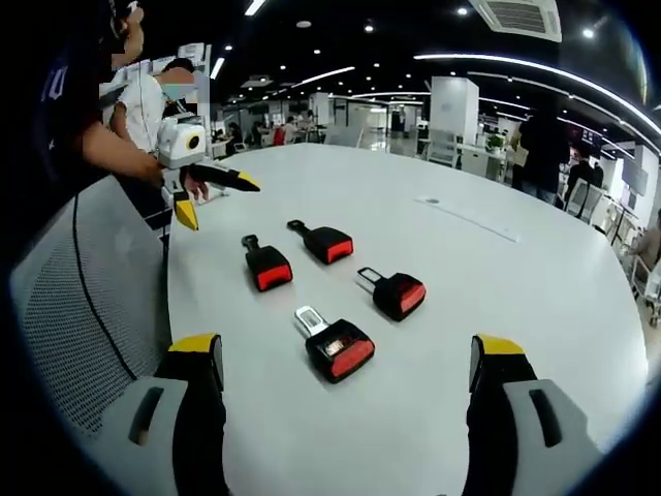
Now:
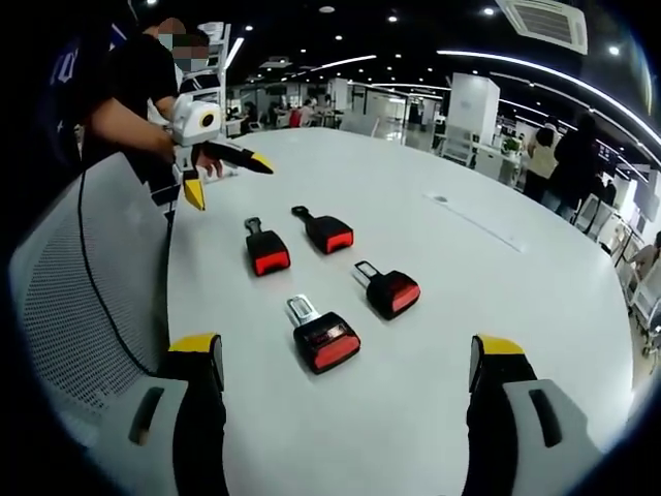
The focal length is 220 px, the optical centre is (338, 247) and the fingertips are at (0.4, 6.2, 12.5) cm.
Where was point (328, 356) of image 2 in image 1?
[343, 363]
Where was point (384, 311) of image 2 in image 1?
[393, 313]
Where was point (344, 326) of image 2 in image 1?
[356, 331]
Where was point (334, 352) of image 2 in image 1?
[349, 359]
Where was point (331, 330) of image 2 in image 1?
[343, 337]
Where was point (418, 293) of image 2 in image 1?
[424, 293]
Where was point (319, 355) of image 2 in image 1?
[335, 364]
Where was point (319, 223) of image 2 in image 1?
[317, 235]
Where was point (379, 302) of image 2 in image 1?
[387, 305]
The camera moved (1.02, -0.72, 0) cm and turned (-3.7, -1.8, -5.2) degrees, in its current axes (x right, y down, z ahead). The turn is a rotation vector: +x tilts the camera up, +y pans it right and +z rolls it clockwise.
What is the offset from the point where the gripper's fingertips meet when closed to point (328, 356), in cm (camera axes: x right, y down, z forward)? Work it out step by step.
In image 1: (343, 363)
Lens distortion: small
Corrected for the turn = (343, 363) rotated by (3.7, 1.8, 5.2) degrees = (340, 346)
Shift in x = 340 - 328 = 12 px
Pixels from centre = 340 - 338 = 2 px
Depth = (focal length × move right - pixels from centre × move ahead) / shift = (220 × 1.02 - 2 × 0) / 12 = (224.4 - 0) / 12 = 224.4 / 12 = 18.7 cm
Right of the camera ≈ -1.0 cm
Down from the camera ≈ 10.1 cm
Offset = (right, down, depth) - fingertips = (-1.0, 10.1, 18.7) - (0.4, 6.2, 12.5) = (-1.4, 3.9, 6.2) cm
If I closed now, would that point be between the fingertips? no
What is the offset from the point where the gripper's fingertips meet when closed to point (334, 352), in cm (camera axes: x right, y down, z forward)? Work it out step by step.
In image 1: (349, 359)
Lens distortion: small
Corrected for the turn = (349, 359) rotated by (3.7, 1.8, 5.2) degrees = (346, 343)
Shift in x = 346 - 334 = 12 px
Pixels from centre = 346 - 338 = 8 px
Depth = (focal length × move right - pixels from centre × move ahead) / shift = (220 × 1.02 - 8 × 0) / 12 = (224.4 - 0) / 12 = 224.4 / 12 = 18.7 cm
Right of the camera ≈ -0.4 cm
Down from the camera ≈ 9.7 cm
Offset = (right, down, depth) - fingertips = (-0.4, 9.7, 18.7) - (0.4, 6.2, 12.5) = (-0.8, 3.5, 6.2) cm
If I closed now, would that point be between the fingertips? no
